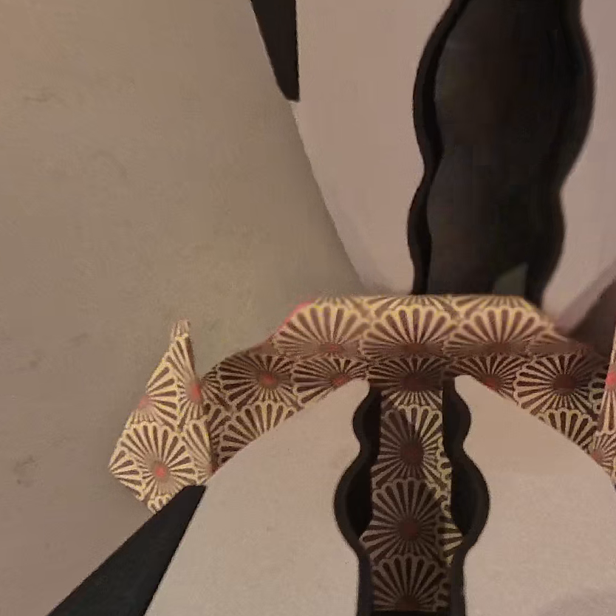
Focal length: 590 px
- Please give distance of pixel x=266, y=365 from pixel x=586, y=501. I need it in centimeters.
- Approximately 8.6 cm.
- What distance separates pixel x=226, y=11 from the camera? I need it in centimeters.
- Approximately 19.0 cm.
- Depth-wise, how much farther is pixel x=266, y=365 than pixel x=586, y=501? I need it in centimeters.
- Approximately 6.8 cm.
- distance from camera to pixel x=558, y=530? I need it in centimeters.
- Approximately 7.5 cm.
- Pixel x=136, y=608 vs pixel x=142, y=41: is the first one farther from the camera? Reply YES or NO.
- NO.
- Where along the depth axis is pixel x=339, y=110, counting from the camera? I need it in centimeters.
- Approximately 11.6 cm.
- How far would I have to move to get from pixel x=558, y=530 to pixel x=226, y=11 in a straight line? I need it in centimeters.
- Approximately 16.6 cm.
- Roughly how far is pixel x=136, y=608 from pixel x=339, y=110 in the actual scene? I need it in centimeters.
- Approximately 8.8 cm.
